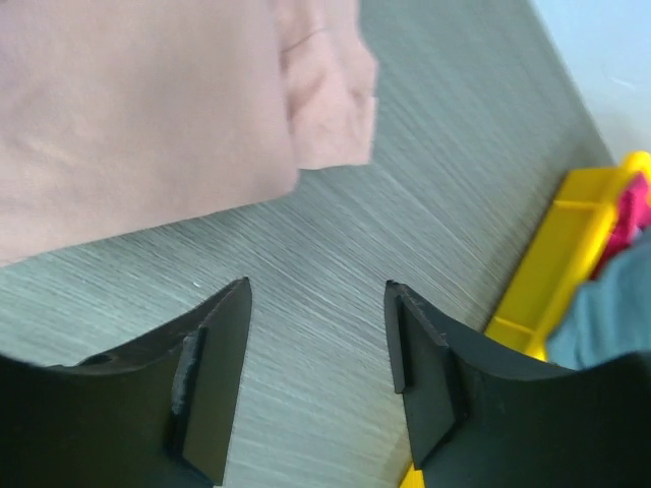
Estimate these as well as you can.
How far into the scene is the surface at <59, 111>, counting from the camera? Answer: 15.4 centimeters.
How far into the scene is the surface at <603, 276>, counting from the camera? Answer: 30.7 centimeters.
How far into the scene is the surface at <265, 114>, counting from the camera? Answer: 18.5 centimeters.
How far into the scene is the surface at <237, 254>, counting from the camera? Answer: 23.3 centimeters.
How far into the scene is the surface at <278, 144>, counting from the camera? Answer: 19.3 centimeters.
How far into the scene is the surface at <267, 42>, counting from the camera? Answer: 17.7 centimeters.
